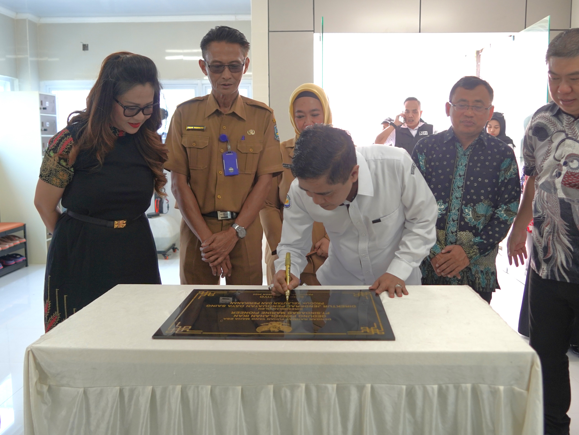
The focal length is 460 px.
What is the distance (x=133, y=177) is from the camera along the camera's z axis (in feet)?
5.77

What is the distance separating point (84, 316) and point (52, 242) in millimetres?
542

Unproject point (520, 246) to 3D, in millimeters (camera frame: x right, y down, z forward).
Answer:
(1052, 131, 2080)

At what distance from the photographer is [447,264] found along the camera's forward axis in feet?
6.17

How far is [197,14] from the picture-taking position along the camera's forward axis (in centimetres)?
632

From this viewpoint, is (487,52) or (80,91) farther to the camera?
(80,91)

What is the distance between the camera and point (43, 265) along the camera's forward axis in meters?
5.86

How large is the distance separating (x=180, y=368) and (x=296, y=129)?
5.98ft

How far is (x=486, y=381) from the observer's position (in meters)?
1.12

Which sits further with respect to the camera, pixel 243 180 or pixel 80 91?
pixel 80 91

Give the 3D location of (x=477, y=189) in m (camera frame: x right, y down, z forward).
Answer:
(0.78, -0.12, 1.90)

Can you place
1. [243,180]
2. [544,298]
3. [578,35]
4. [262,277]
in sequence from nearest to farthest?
[578,35]
[544,298]
[243,180]
[262,277]

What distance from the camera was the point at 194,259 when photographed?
218 cm

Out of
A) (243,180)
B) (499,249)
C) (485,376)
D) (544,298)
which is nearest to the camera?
(485,376)

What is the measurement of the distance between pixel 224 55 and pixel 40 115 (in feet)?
14.6

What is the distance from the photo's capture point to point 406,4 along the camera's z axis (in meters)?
4.88

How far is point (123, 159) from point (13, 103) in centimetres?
478

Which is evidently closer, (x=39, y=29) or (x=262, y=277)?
(x=262, y=277)

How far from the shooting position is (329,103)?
9.77 ft

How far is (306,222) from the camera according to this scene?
1.74 meters

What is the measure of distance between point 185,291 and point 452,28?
4.56 meters

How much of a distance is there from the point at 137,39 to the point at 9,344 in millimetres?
4641

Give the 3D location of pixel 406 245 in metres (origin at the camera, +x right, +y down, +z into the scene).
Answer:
(0.42, 0.10, 1.63)
